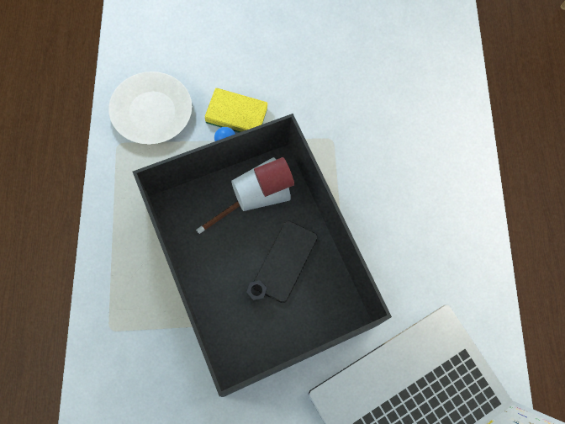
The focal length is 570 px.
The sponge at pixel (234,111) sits 113.2 cm from the camera.
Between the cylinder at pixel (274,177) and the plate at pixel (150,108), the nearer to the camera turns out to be the cylinder.
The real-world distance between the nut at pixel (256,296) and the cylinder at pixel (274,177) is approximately 21.7 cm.
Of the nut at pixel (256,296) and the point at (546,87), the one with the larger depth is the point at (546,87).
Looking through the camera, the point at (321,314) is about 103.4 cm away.
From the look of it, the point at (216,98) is 113.9 cm from the camera.
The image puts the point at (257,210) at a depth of 109.1 cm.
